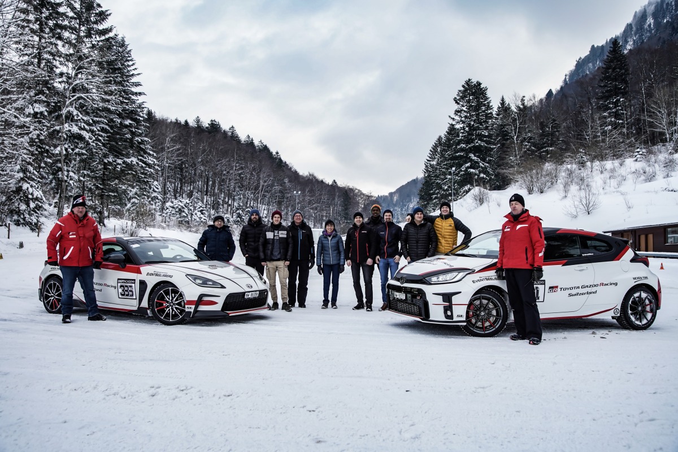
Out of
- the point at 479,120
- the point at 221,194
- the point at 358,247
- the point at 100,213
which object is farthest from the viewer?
the point at 221,194

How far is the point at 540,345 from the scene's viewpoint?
16.4 ft

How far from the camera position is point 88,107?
86.6ft

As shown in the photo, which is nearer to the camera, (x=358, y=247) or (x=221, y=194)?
(x=358, y=247)

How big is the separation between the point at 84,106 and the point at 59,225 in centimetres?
2483

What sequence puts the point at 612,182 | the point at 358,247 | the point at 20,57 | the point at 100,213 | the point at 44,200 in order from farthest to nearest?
the point at 612,182
the point at 100,213
the point at 44,200
the point at 20,57
the point at 358,247

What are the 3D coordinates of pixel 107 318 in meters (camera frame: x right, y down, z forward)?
(-3.81, 1.53, 6.75)

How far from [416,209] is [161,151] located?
2098 inches

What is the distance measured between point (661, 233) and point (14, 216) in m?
36.0

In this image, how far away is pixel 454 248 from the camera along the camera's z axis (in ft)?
22.7

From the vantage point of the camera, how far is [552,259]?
5.78 metres

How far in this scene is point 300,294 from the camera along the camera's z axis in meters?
8.77

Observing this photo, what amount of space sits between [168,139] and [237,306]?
5000 cm

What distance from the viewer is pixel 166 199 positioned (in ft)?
175

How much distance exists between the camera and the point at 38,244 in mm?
21484

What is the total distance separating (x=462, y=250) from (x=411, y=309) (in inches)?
59.9

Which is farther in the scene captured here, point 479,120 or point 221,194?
point 221,194

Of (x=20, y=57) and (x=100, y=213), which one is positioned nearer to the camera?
(x=20, y=57)

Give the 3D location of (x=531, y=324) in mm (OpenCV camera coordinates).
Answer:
(2399, 1226, 5098)

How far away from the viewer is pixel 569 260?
582 centimetres

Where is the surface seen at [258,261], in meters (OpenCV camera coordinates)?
(-1.68, 0.75, 8.55)

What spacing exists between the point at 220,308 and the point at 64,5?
100 feet

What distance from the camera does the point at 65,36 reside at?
2683 centimetres
